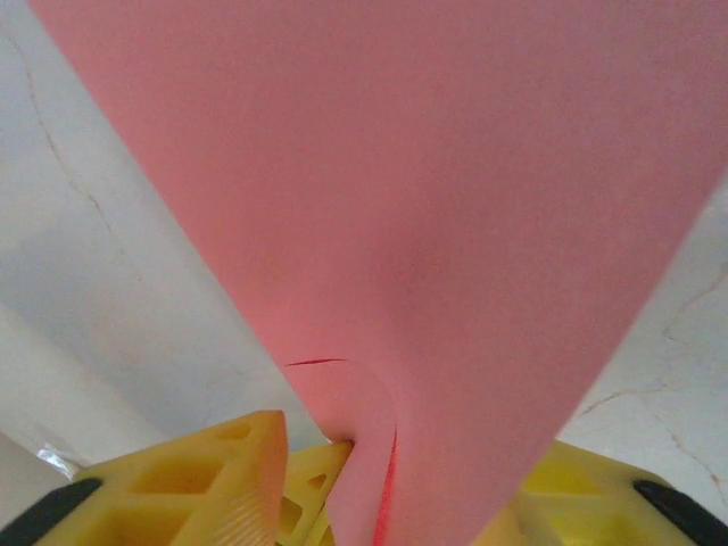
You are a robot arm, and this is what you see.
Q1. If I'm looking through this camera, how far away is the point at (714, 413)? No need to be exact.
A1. 0.10 metres

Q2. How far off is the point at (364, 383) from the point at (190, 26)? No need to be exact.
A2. 0.11 metres

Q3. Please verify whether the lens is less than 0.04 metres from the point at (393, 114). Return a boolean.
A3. False

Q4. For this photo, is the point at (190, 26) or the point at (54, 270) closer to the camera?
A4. The point at (190, 26)

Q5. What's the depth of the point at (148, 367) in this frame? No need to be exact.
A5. 0.21 metres

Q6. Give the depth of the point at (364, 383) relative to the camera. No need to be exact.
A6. 0.14 metres

